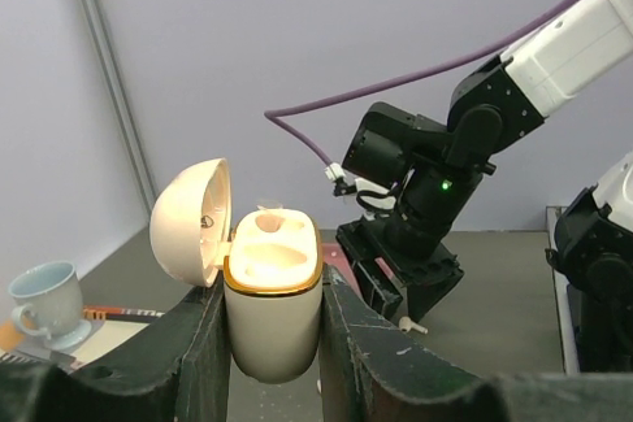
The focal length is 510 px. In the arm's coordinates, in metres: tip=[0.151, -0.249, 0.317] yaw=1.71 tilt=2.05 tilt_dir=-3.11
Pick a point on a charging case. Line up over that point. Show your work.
Charging case: pixel (269, 262)
Spot straight below the gripper: (275, 277)
Gap right in the picture ≈ 0.003 m
Gap up in the picture ≈ -0.028 m, ignoring height (the point only appears above the landing spot because of the viewpoint)
Picture right, in the arm's axes = (cos(yaw), sin(yaw)) = (cos(1.71), sin(1.71)) = (-0.139, 0.990)
Picture up, in the arm's axes = (-sin(yaw), cos(yaw)) = (-0.990, -0.139)
Move = gap right × picture right + gap up × picture up = 0.003 × (-0.139, 0.990) + (-0.028) × (-0.990, -0.139) = (0.027, 0.007) m
Goal = tip + move = (0.151, -0.249) + (0.027, 0.007) = (0.178, -0.242) m
Distance to move = √(0.027² + 0.007²) = 0.028 m
Lined up to begin with (within 0.02 m)? 0.028 ≥ 0.02, so no
